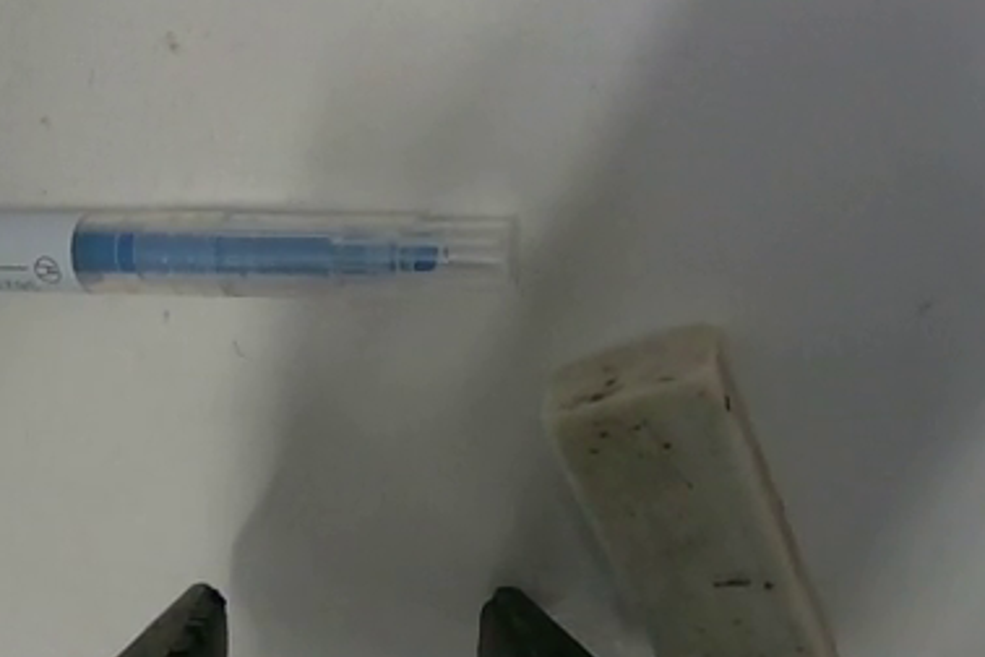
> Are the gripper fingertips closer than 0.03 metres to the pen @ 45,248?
No.
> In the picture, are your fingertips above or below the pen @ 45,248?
Below.
